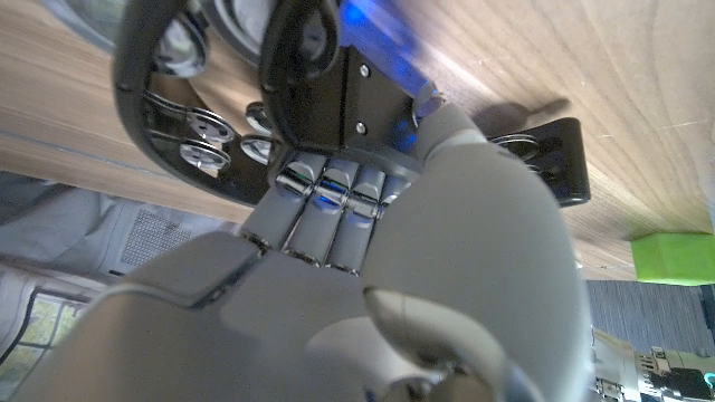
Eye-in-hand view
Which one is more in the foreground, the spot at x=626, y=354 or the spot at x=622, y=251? The spot at x=626, y=354 is nearer.
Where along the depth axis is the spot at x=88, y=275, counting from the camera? Looks like 47.9 cm.
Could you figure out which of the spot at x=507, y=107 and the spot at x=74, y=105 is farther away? Farther: the spot at x=74, y=105
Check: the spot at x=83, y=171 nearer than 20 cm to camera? No.
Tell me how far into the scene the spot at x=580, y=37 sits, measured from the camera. I'd say 11.5 cm.
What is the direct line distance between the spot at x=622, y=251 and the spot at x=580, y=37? That's roughly 49.3 cm.
